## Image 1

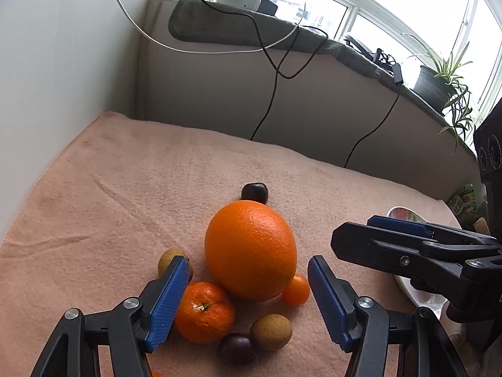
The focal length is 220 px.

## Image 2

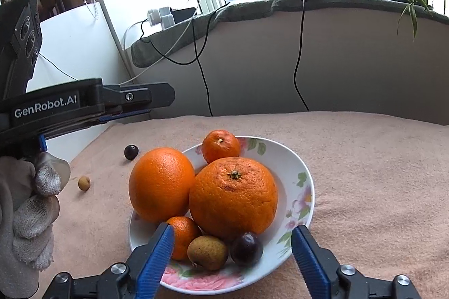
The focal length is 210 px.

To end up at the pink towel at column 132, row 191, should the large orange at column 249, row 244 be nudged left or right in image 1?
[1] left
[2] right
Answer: 1
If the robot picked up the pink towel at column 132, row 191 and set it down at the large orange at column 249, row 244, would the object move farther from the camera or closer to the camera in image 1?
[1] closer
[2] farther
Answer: 1
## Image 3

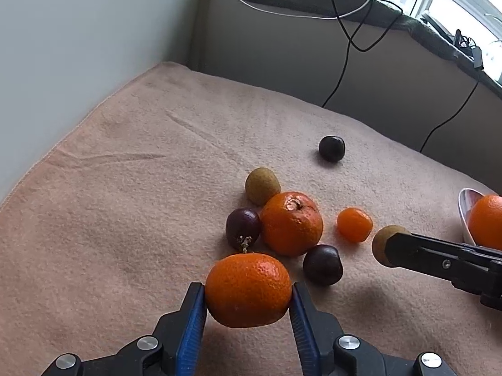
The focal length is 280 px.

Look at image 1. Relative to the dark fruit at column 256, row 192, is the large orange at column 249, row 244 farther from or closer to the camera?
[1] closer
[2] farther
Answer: 1
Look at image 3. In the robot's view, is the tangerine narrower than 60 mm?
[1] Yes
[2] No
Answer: 1
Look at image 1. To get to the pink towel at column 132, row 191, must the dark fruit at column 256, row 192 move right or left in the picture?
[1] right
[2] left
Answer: 2
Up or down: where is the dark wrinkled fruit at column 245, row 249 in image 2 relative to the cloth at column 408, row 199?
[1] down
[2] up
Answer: 1
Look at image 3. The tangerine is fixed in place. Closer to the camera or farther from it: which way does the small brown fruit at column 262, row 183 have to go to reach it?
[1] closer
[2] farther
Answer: 1
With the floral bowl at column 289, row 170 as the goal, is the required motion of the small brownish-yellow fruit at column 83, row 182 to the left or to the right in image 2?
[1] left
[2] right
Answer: 2
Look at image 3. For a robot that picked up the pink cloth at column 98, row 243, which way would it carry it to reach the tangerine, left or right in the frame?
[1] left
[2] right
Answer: 2
